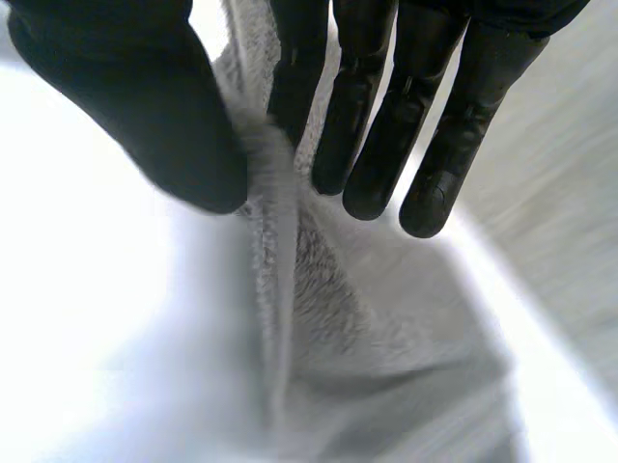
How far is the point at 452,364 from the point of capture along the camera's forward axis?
426mm

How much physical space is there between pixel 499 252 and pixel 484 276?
0.07 m

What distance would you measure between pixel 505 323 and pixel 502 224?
0.18m

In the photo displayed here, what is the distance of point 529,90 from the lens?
61.1 cm

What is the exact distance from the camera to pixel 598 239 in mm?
536

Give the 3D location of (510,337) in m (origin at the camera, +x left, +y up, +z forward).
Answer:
(-0.286, -0.152, 0.528)

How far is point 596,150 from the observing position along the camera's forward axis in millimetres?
543

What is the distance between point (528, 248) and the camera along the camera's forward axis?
60.2 centimetres

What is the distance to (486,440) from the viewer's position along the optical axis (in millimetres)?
401

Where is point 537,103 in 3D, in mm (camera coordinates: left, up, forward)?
(-370, 199, 602)

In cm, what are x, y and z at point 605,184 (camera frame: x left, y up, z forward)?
(-42.5, 6.2, 53.3)

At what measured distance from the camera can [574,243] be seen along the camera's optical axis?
55.8 centimetres

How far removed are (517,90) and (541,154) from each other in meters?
0.12

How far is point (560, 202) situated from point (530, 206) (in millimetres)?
42

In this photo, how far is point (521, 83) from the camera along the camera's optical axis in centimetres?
61.9

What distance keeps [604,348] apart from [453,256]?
23.5 centimetres

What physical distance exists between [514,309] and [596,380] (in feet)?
0.45

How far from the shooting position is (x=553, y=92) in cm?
58.5
